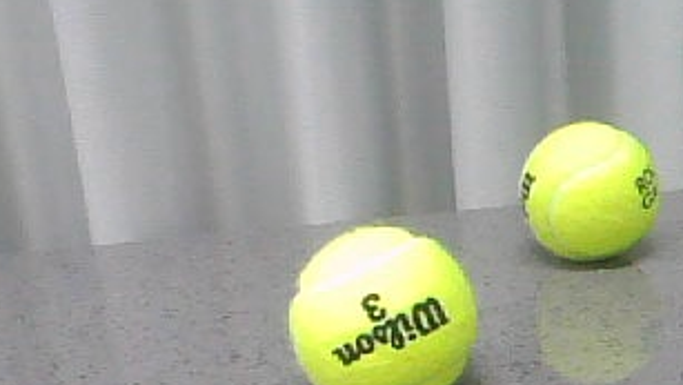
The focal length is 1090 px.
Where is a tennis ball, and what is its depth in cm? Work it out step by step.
Location: (383, 319)
Edge pixels: (290, 319), (477, 319)
Span in pixels = 477 − 290 = 187 px
Actual span ≈ 6.6 cm
Depth = focal length × actual span ÷ span in pixels = 1090 × 6.6 ÷ 187 = 38.5 cm
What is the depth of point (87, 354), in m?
0.49
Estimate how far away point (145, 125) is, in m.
0.67
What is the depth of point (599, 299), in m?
0.49
